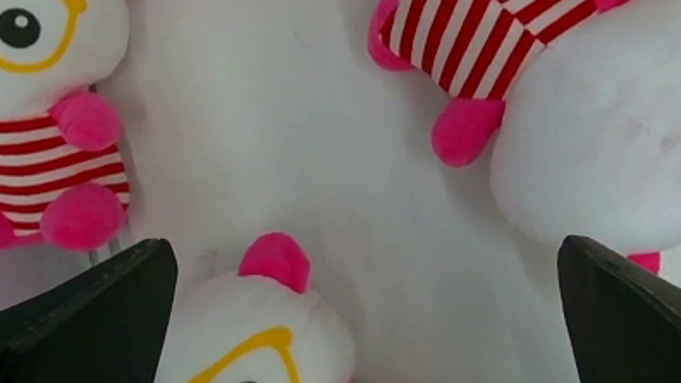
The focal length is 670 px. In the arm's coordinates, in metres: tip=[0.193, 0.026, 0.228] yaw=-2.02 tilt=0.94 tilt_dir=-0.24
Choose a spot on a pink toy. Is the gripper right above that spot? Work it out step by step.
Pink toy: at (28, 18)
Going straight down, the gripper lands at: (479, 222)
Error right in the picture: about -0.216 m
Error up in the picture: about 0.106 m
Picture right, in the arm's axes = (cos(yaw), sin(yaw)) = (cos(-2.02), sin(-2.02)) = (-0.434, -0.901)
Picture up, in the arm's axes = (-sin(yaw), cos(yaw)) = (0.901, -0.434)
Move = error right * picture right + error up * picture up = -0.216 * (-0.434, -0.901) + 0.106 * (0.901, -0.434) = (0.189, 0.149) m
Goal = tip + move = (0.193, 0.026) + (0.189, 0.149) = (0.382, 0.175) m
Length of the move = sqrt(0.189^2 + 0.149^2) = 0.241 m
Lined up (within 0.02 m)? 0.241 >= 0.02, so no
